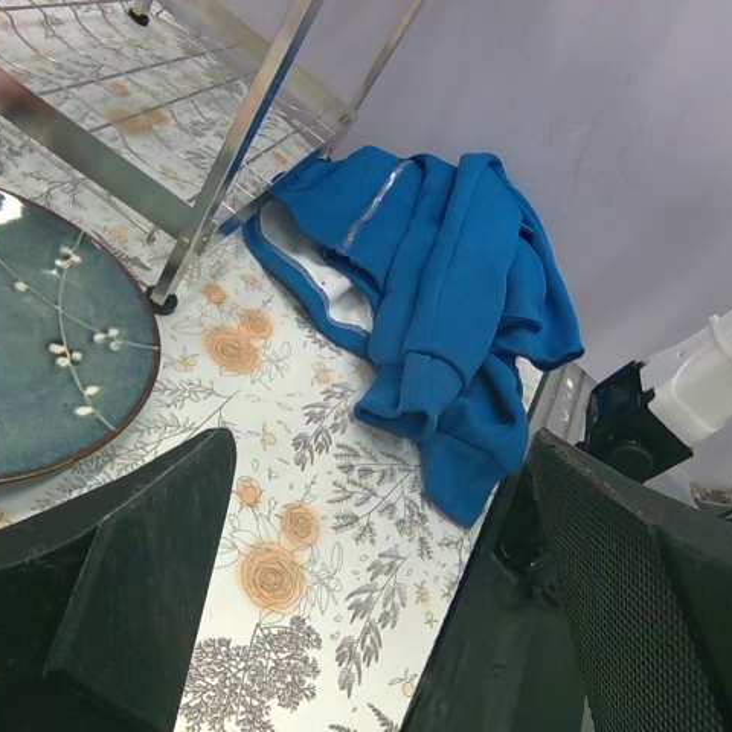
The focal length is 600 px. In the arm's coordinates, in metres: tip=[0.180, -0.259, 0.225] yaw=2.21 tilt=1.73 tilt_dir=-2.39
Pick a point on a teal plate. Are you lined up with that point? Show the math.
Teal plate: pixel (35, 336)
Where the gripper would land if lowered straight down: (113, 714)
Error right in the picture ≈ -0.114 m
Error up in the picture ≈ 0.171 m
Picture right, in the arm's axes = (cos(yaw), sin(yaw)) = (cos(2.21), sin(2.21)) = (-0.597, 0.803)
Picture up, in the arm's axes = (-sin(yaw), cos(yaw)) = (-0.803, -0.597)
Move = error right × picture right + error up × picture up = -0.114 × (-0.597, 0.803) + 0.171 × (-0.803, -0.597) = (-0.069, -0.194) m
Target = tip + move = (0.180, -0.259) + (-0.069, -0.194) = (0.111, -0.453) m
Distance to move = √((-0.069)² + (-0.194)²) = 0.206 m
Lined up (within 0.02 m)? 0.206 ≥ 0.02, so no
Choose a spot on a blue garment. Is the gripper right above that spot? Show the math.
Blue garment: pixel (443, 247)
Where the gripper would land if lowered straight down: (113, 714)
Error right in the picture ≈ 0.132 m
Error up in the picture ≈ 0.405 m
Picture right, in the arm's axes = (cos(yaw), sin(yaw)) = (cos(2.21), sin(2.21)) = (-0.597, 0.803)
Picture up, in the arm's axes = (-sin(yaw), cos(yaw)) = (-0.803, -0.597)
Move = error right × picture right + error up × picture up = 0.132 × (-0.597, 0.803) + 0.405 × (-0.803, -0.597) = (-0.404, -0.136) m
Target = tip + move = (0.180, -0.259) + (-0.404, -0.136) = (-0.224, -0.395) m
Distance to move = √((-0.404)² + (-0.136)²) = 0.426 m
Lined up (within 0.02 m)? 0.426 ≥ 0.02, so no
